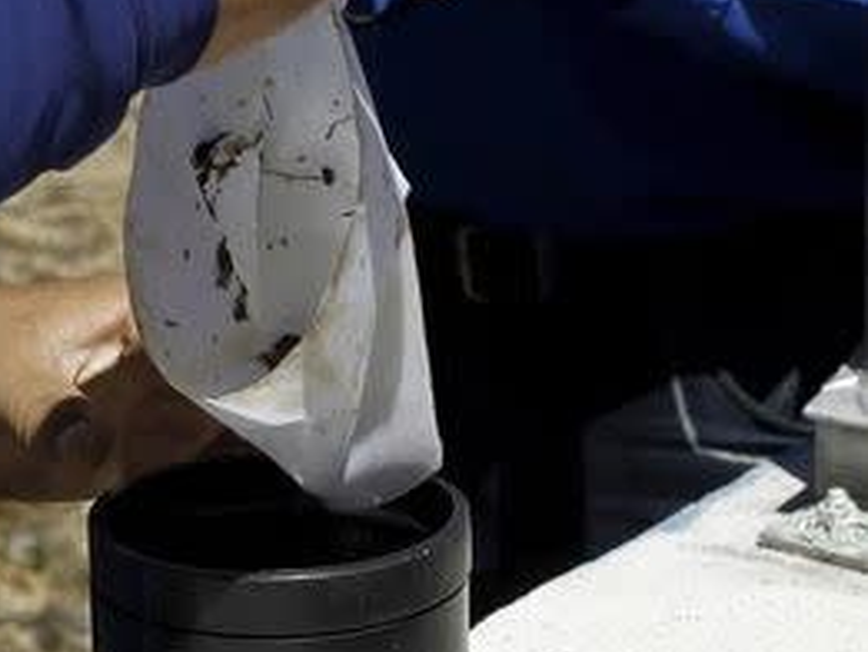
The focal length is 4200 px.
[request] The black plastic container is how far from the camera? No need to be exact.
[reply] 1.2 m
